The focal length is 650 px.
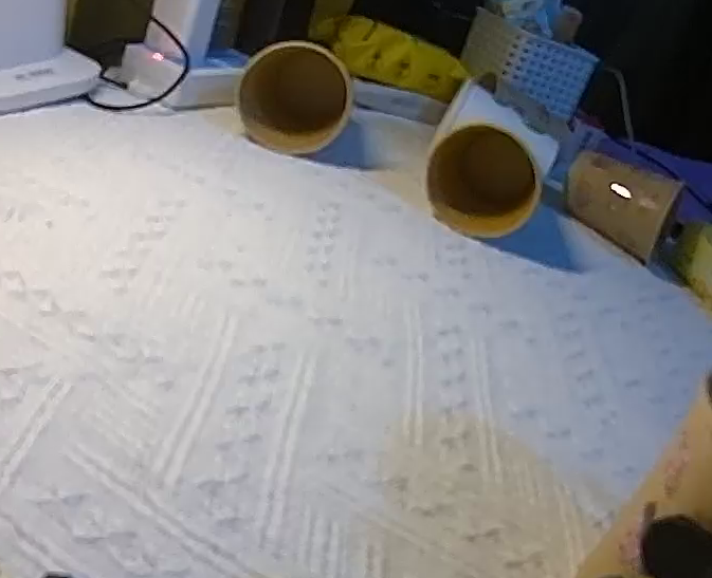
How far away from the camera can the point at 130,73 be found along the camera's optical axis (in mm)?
422

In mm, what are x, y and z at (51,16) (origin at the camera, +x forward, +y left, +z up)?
(376, 198, 193)

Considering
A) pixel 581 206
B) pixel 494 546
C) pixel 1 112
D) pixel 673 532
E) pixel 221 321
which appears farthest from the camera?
pixel 581 206

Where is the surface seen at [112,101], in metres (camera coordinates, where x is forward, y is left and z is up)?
(0.391, 0.154, 0.127)

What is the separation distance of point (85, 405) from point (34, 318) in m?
0.04

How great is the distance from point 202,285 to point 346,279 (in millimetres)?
71

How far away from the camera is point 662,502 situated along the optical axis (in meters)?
0.16

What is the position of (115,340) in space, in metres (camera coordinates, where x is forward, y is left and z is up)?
(0.212, 0.082, -0.016)

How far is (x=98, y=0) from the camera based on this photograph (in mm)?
418

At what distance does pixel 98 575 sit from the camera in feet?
0.45

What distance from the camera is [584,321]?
1.148 ft

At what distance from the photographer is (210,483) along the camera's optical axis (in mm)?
176

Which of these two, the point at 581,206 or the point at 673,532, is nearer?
the point at 673,532

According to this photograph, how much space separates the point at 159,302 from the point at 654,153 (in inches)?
23.55

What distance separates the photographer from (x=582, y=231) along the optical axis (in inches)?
18.79

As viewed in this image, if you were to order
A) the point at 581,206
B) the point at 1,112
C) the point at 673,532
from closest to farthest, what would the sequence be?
the point at 673,532
the point at 1,112
the point at 581,206

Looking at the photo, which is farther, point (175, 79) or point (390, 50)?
point (390, 50)

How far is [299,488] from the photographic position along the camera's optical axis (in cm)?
18.6

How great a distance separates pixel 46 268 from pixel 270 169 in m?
0.17

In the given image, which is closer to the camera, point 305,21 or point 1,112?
point 1,112

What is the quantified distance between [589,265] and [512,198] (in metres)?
0.08

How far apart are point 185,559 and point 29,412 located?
6.7 cm

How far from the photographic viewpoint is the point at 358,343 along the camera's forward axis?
0.26 m
